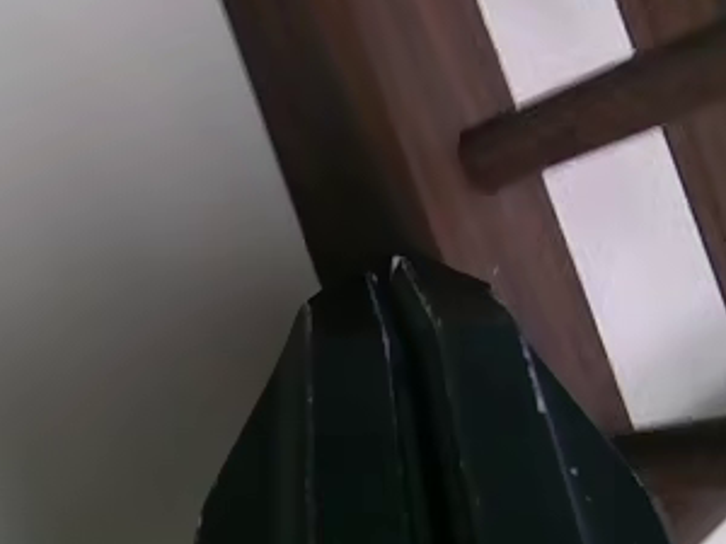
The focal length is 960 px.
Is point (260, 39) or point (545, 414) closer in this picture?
point (545, 414)

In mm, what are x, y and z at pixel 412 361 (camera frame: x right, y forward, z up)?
(4, 75, -7)

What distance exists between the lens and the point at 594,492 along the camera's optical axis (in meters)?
0.07

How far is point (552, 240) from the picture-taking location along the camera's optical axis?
114 millimetres

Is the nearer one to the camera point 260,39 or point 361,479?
point 361,479

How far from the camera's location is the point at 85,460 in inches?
3.45

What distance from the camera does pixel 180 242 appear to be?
100mm

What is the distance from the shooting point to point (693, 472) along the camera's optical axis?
0.10 m

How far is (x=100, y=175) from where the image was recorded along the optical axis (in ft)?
0.31

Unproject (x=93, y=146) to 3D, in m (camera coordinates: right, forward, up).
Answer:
(-0.028, 0.096, 0.013)

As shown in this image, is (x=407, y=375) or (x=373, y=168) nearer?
(x=407, y=375)

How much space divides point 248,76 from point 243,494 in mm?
59

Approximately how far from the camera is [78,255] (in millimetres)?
92

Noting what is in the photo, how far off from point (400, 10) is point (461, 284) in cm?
3.6

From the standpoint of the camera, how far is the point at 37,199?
91mm

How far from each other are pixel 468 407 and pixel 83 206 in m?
0.05

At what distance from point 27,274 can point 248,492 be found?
0.04 m

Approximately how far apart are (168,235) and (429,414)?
0.04 m

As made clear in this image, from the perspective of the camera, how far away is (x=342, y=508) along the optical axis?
0.06 meters

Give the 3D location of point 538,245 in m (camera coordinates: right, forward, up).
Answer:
(0.020, 0.111, 0.003)

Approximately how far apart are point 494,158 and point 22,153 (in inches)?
1.93
